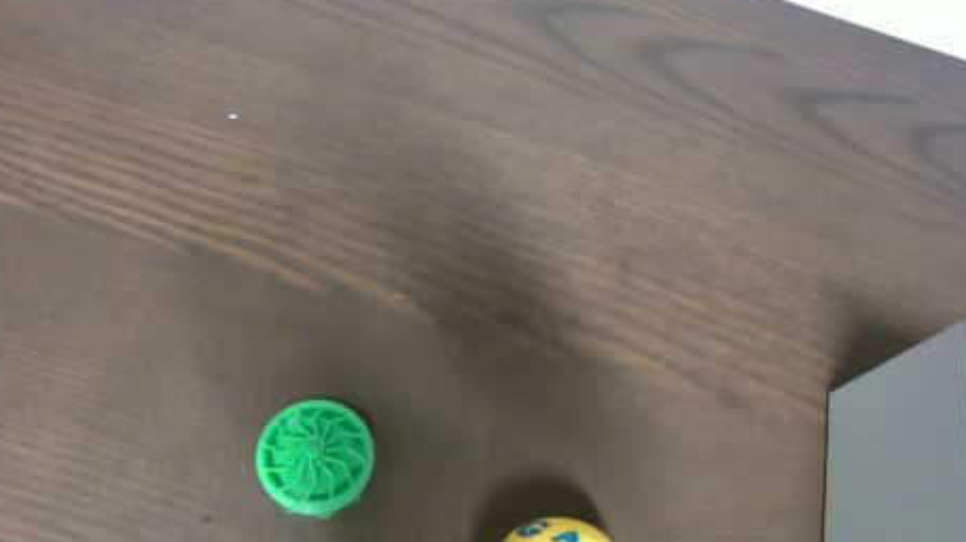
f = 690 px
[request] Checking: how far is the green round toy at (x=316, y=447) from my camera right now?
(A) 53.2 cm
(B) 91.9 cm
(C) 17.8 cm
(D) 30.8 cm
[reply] D
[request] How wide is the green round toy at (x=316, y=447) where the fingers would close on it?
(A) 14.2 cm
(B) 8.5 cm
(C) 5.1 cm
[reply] C
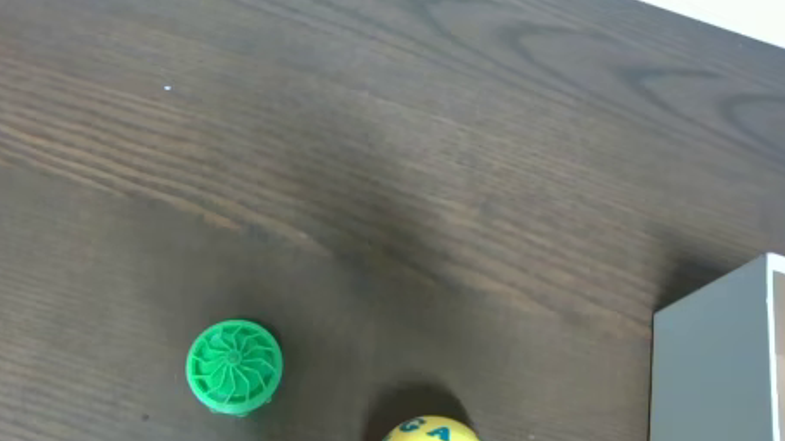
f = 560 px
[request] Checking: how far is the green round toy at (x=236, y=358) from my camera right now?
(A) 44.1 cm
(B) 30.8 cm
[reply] B
